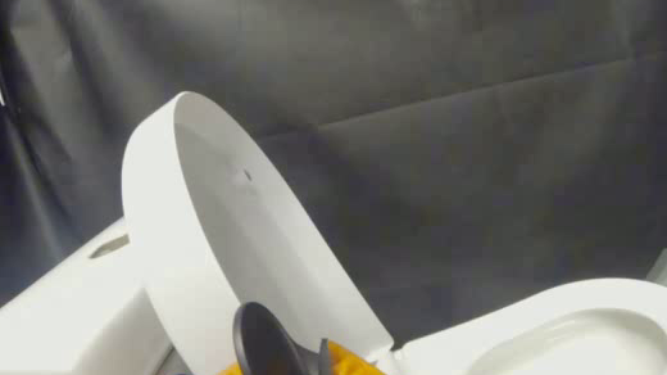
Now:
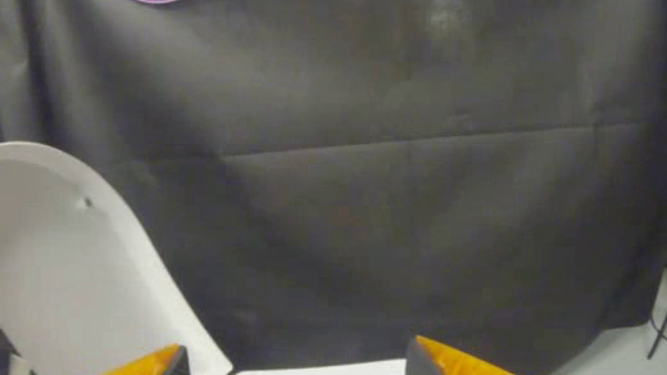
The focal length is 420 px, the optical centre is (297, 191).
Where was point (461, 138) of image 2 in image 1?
[533, 80]
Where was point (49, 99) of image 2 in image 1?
[99, 92]
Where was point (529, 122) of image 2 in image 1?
[583, 61]
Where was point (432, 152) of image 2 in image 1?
[513, 96]
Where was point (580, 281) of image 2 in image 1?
[645, 201]
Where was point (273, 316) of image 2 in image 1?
[388, 284]
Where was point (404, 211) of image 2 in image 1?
[499, 154]
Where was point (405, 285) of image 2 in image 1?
[509, 227]
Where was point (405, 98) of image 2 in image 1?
[481, 48]
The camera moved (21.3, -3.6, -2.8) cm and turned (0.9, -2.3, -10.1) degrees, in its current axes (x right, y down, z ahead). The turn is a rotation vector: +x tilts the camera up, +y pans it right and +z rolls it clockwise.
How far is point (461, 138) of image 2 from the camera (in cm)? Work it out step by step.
Match in image 1: (533, 80)
Lens distortion: too large to triangulate
Depth by eye ≈ 67.1 cm
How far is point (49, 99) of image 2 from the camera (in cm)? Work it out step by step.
Match in image 1: (99, 92)
Lens distortion: too large to triangulate
Depth by eye ≈ 70.2 cm
